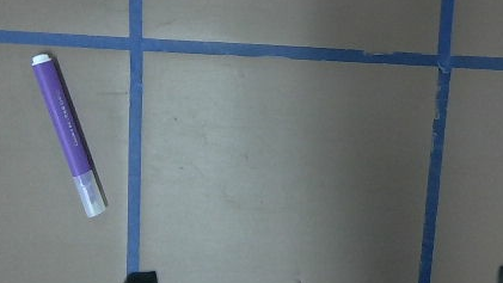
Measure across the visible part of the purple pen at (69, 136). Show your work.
Actual size: about 13.5 cm
Edge pixels: (40, 54), (98, 214)
Size in the image = sqrt((98 - 40)^2 + (214 - 54)^2) = 170 px
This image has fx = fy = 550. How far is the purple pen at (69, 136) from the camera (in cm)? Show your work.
Distance from the camera = focal length * actual size / size in the image = 550 * 13.5 / 170 = 43.7 cm
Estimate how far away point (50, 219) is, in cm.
45.4
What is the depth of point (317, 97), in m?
0.438
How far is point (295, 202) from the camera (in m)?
0.452
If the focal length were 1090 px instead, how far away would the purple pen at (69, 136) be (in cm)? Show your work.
Distance from the camera = focal length * actual size / size in the image = 1090 * 13.5 / 170 = 86.6 cm
